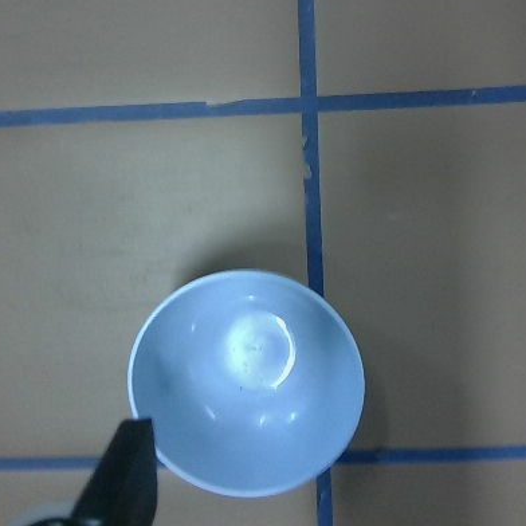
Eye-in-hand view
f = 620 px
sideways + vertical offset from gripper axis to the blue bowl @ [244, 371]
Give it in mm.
46 millimeters to the left, then 81 millimeters down

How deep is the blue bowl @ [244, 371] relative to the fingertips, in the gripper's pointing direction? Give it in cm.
24.7 centimeters

